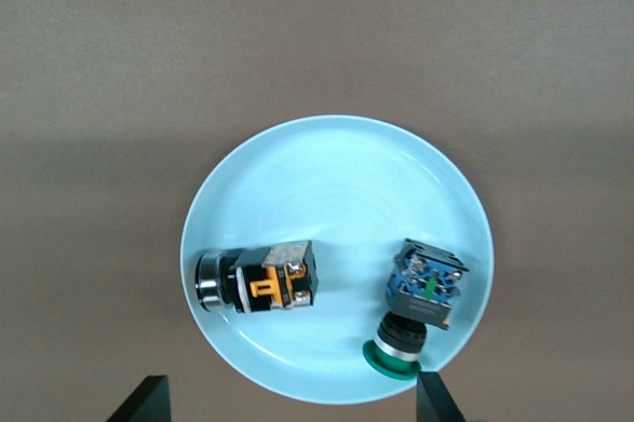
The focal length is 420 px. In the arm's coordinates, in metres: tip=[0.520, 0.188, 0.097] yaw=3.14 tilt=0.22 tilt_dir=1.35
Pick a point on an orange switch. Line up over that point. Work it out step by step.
Orange switch: at (262, 280)
Spot straight below the gripper: (310, 293)
Offset right in the picture: about -0.026 m
Offset up in the picture: about 0.009 m
Picture right, in the arm's axes = (cos(yaw), sin(yaw)) = (cos(3.14), sin(3.14)) = (-1.000, 0.002)
Picture up, in the arm's axes = (-sin(yaw), cos(yaw)) = (-0.002, -1.000)
Move = offset right * picture right + offset up * picture up = -0.026 * (-1.000, 0.002) + 0.009 * (-0.002, -1.000) = (0.026, -0.009) m
Goal = tip + move = (0.520, 0.188) + (0.026, -0.009) = (0.546, 0.179) m
Distance to move = sqrt(0.026^2 + (-0.009)^2) = 0.028 m
Lined up to begin with (within 0.02 m)? 0.028 >= 0.02, so no
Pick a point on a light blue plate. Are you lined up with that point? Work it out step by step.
Light blue plate: at (329, 180)
Spot straight below the gripper: (310, 293)
Offset right in the picture: about 0.011 m
Offset up in the picture: about 0.058 m
Picture right, in the arm's axes = (cos(yaw), sin(yaw)) = (cos(3.14), sin(3.14)) = (-1.000, 0.002)
Picture up, in the arm's axes = (-sin(yaw), cos(yaw)) = (-0.002, -1.000)
Move = offset right * picture right + offset up * picture up = 0.011 * (-1.000, 0.002) + 0.058 * (-0.002, -1.000) = (-0.011, -0.058) m
Goal = tip + move = (0.520, 0.188) + (-0.011, -0.058) = (0.509, 0.130) m
Distance to move = sqrt((-0.011)^2 + (-0.058)^2) = 0.059 m
Lined up (within 0.02 m)? 0.059 >= 0.02, so no
